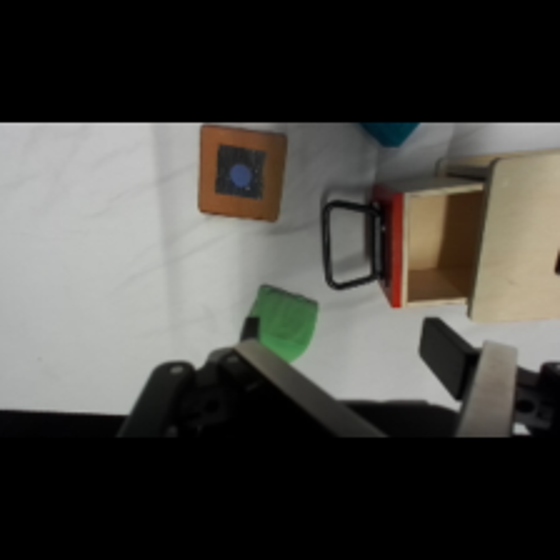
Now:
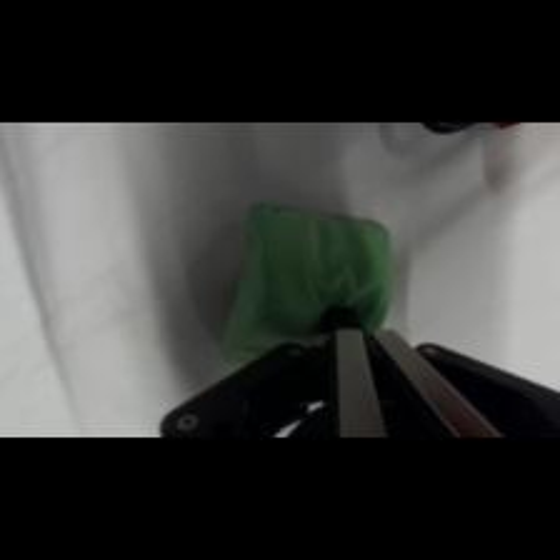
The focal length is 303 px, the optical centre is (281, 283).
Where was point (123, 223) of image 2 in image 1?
[208, 286]
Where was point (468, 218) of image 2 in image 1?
[356, 308]
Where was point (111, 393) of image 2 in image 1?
[190, 347]
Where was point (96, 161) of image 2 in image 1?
[203, 263]
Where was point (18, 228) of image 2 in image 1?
[170, 281]
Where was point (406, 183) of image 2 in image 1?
[328, 290]
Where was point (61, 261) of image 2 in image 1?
[182, 295]
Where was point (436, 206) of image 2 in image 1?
[341, 301]
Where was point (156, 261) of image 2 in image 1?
[218, 301]
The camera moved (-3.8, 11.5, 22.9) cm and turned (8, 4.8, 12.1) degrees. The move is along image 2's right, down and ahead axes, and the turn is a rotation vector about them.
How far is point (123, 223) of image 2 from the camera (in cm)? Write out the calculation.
Same point in image 1: (208, 286)
Lens distortion: small
Corrected for the turn = (208, 286) rotated by (-8, -4.8, -12.1) degrees = (186, 348)
Disparity in y = 348 - 223 = 125 px
Pixels from centre = 348 - 283 = 65 px
Depth = (focal length * move down - pixels from centre * move ahead) / disparity = (303 * 11.5 - 65 * 22.9) / 125 = (3484.5 - 1488.5) / 125 = 1996 / 125 = 16.0 cm
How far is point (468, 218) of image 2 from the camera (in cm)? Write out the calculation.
Same point in image 1: (356, 308)
Lens distortion: small
Corrected for the turn = (356, 308) rotated by (-8, -4.8, -12.1) degrees = (339, 336)
Disparity in x = 339 - 468 = -129 px
Pixels from centre = 339 - 281 = 58 px
Depth = (focal length * move right - pixels from centre * move ahead) / disparity = (303 * (-3.8) - 58 * 22.9) / (-129) = (-1151.4 - 1328.2) / (-129) = -2479.6 / (-129) = 19.2 cm
